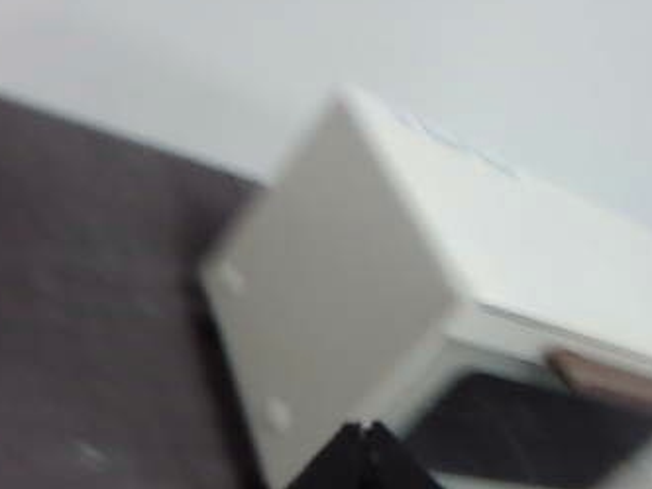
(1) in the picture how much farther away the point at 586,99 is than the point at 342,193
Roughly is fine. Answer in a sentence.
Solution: That's about 44 cm.
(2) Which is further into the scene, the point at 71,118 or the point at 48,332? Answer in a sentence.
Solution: The point at 71,118 is the more distant one.
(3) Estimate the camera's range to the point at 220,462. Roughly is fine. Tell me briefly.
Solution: Estimated at 56 cm.
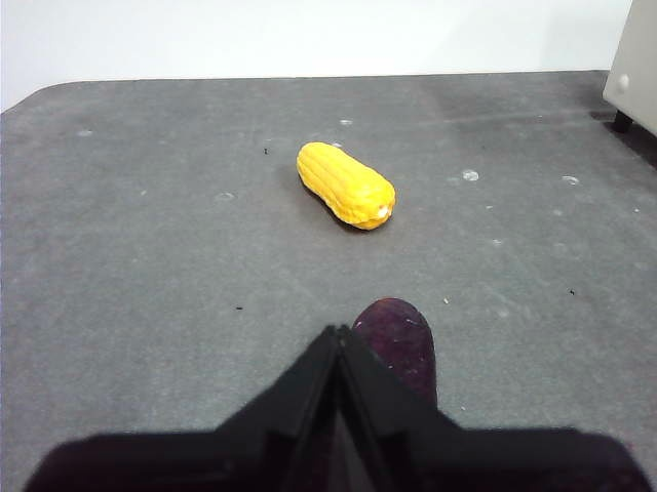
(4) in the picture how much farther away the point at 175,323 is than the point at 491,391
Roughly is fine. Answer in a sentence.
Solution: That's about 4 cm.
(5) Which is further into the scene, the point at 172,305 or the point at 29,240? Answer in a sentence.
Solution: The point at 29,240 is the more distant one.
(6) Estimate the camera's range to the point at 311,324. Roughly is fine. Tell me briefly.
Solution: Estimated at 29 cm.
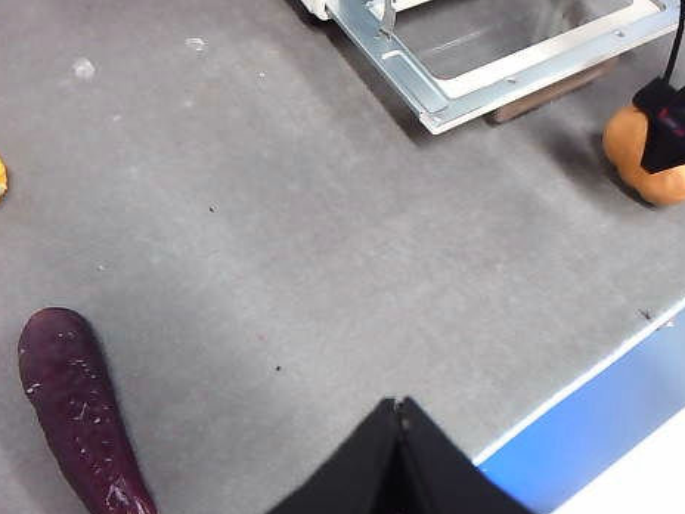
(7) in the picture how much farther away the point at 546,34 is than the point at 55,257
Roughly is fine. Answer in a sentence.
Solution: That's about 13 cm.
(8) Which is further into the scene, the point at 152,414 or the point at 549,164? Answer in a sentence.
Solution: The point at 549,164 is the more distant one.
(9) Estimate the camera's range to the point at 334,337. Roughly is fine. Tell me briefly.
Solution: Estimated at 46 cm.
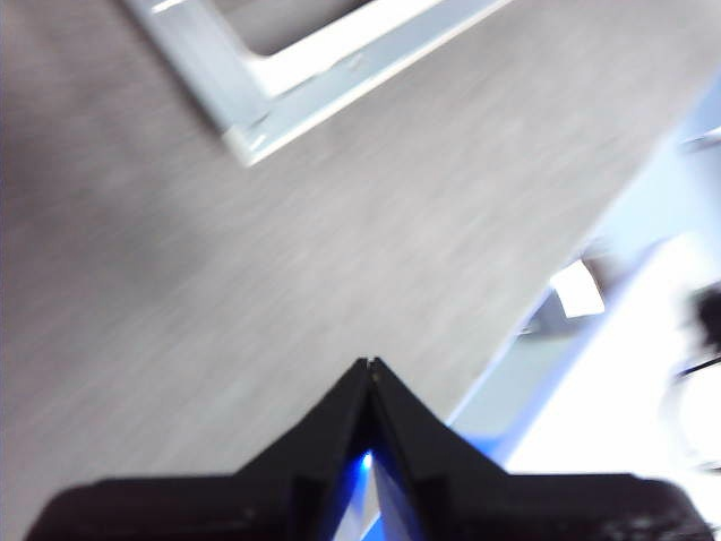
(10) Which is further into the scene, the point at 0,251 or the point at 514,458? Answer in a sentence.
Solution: The point at 514,458 is the more distant one.
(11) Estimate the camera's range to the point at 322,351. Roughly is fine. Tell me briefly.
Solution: Estimated at 30 cm.
